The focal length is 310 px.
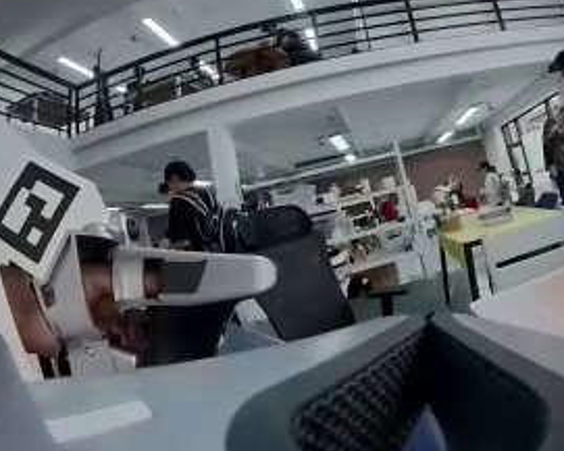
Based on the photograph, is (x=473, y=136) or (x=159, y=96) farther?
(x=473, y=136)

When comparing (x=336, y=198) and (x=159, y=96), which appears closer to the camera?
(x=336, y=198)

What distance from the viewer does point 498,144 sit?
6054mm

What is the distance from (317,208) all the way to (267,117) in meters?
1.34

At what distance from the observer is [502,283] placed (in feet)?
2.96

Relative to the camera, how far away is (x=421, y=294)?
333.0cm

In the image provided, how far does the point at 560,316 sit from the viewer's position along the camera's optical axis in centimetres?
44.5

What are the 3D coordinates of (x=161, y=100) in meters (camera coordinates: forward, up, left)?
(4.831, 1.757, 1.914)

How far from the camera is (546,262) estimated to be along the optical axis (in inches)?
33.15

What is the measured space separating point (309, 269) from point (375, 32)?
3.49 m

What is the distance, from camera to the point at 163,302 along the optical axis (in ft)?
0.74

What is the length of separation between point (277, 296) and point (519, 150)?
7.14 metres

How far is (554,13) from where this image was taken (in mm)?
2610

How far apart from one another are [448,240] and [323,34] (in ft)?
11.47

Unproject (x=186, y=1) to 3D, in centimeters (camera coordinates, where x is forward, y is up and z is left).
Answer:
(542.0, 397.6, 215.4)

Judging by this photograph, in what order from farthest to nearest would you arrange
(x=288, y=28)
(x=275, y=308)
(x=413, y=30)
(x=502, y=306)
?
(x=288, y=28), (x=413, y=30), (x=275, y=308), (x=502, y=306)

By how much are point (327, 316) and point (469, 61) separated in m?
3.38

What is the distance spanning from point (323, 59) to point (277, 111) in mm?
1067

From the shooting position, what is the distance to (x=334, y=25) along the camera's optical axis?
12.502 ft

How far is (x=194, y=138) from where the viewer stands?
4414 millimetres

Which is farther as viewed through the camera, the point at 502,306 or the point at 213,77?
the point at 213,77

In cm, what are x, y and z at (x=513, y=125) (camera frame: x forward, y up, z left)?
(569.9, 228.4, -525.3)

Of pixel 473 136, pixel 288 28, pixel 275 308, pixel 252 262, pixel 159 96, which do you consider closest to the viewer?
pixel 252 262
